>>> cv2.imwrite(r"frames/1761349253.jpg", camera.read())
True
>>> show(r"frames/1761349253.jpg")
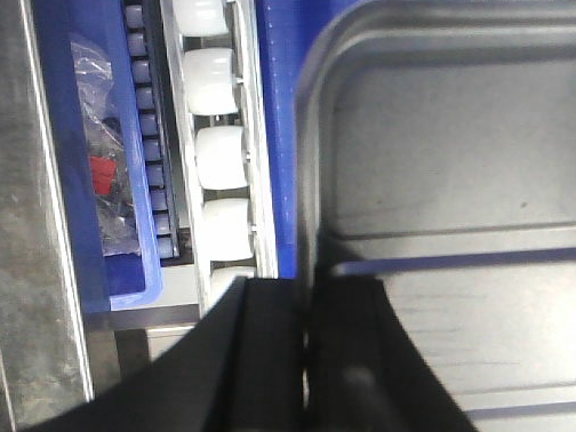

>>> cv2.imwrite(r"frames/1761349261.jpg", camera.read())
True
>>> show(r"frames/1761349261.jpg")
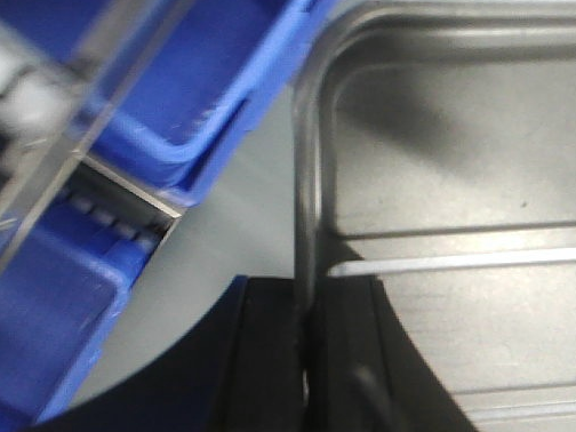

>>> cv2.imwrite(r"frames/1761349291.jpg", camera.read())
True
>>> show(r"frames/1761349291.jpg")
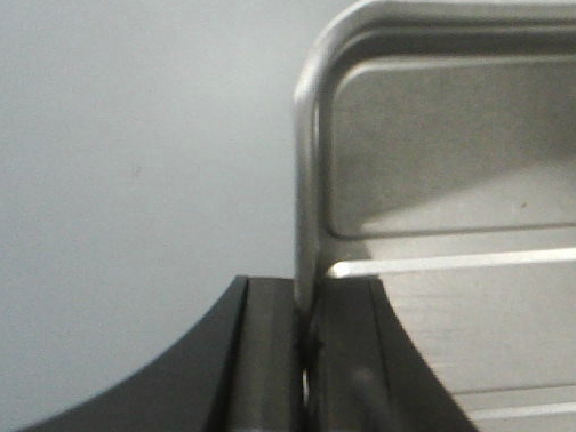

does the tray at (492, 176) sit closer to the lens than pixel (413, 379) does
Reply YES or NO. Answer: NO
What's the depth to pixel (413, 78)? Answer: 12.7 centimetres, roughly.
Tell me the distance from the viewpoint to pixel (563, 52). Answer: 13.0 centimetres from the camera.
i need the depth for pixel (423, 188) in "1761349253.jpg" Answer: 11.7 centimetres or so.
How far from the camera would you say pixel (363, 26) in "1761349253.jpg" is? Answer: Somewhere near 10.0 centimetres.
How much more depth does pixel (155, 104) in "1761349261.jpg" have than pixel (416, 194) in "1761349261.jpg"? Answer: Pixel (155, 104) in "1761349261.jpg" is farther by 68.4 centimetres.
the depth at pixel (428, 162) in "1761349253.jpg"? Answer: It's roughly 11.5 centimetres from the lens.
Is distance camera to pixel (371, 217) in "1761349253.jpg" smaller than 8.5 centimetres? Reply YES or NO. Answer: NO
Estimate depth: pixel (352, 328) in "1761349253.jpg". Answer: About 9.2 centimetres from the camera.
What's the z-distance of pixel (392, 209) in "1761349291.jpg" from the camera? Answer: It's 13.6 centimetres away.
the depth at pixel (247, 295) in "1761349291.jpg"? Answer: I'd estimate 11.2 centimetres.
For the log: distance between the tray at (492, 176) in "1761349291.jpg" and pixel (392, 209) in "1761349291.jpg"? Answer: Roughly 2.6 centimetres.
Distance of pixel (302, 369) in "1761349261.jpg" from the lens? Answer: About 8.7 centimetres.
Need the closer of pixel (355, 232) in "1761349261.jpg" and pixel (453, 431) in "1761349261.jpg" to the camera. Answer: Closer: pixel (453, 431) in "1761349261.jpg"
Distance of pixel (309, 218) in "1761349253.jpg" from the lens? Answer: Roughly 11.3 centimetres.
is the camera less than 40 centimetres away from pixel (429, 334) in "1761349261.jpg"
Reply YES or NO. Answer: YES
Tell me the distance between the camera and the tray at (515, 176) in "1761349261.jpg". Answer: Approximately 15.1 centimetres.
